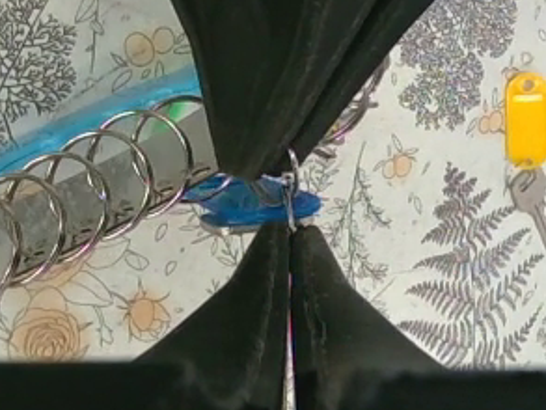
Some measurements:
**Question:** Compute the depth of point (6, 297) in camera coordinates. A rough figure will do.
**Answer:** 27 centimeters

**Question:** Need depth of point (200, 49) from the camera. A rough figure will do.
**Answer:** 14 centimeters

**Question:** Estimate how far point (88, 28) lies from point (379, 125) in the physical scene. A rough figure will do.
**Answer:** 13 centimeters

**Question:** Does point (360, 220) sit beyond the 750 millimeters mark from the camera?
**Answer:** no

